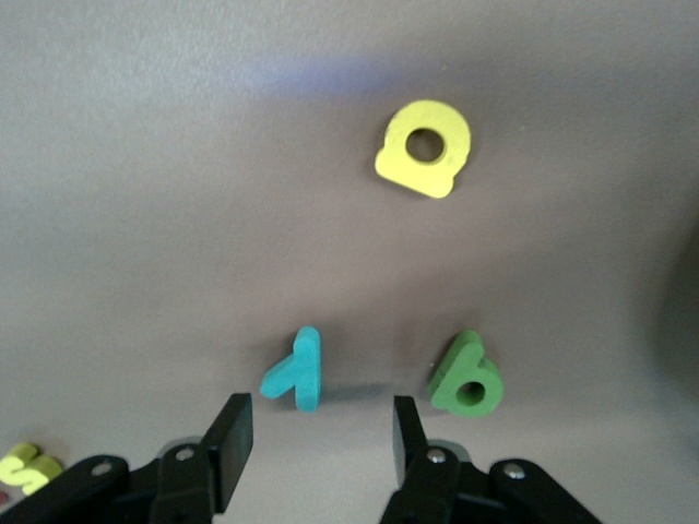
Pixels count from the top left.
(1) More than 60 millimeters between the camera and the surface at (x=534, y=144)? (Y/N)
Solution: Y
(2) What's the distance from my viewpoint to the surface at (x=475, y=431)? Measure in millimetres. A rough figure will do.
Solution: 173 millimeters
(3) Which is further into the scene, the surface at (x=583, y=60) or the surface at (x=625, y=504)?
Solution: the surface at (x=625, y=504)
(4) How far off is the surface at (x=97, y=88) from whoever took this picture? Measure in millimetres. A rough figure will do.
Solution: 127 millimeters
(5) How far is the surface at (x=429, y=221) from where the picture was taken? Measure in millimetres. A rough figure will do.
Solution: 138 millimeters
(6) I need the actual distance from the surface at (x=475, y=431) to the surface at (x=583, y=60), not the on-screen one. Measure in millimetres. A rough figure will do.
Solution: 139 millimeters
